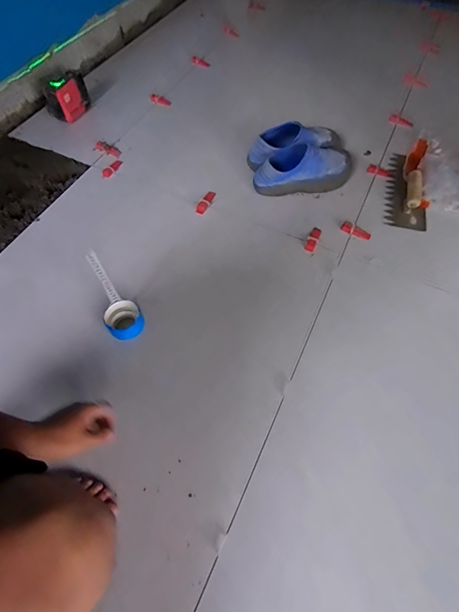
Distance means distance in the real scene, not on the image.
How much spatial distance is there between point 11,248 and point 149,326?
1.268 ft

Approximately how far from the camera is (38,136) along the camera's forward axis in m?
1.079

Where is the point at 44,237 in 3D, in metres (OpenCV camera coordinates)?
(-0.461, -0.172, 0.877)

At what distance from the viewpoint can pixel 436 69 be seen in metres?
1.243

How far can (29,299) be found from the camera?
835 mm

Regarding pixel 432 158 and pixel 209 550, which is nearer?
pixel 209 550

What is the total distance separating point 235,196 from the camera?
91.4cm

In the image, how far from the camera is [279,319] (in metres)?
0.757

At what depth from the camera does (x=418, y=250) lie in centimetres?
86.7

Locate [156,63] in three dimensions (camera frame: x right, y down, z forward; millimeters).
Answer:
(-254, -841, 1219)

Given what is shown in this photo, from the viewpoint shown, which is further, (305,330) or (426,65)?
(426,65)

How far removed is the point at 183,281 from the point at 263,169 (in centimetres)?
36.0

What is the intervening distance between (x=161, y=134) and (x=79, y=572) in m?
1.114

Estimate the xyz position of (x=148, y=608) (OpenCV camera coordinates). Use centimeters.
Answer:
(-11.9, 44.5, 51.5)

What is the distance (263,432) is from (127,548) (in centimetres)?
27.9

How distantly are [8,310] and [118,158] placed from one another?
0.515 metres

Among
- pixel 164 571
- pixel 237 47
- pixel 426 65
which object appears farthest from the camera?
pixel 237 47

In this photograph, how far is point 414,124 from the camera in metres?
1.104

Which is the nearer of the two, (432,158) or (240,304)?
(240,304)

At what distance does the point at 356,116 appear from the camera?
113.6 centimetres

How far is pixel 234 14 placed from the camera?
1.480 m

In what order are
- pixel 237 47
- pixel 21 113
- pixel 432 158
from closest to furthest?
pixel 432 158, pixel 21 113, pixel 237 47

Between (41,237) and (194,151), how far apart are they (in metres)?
0.481
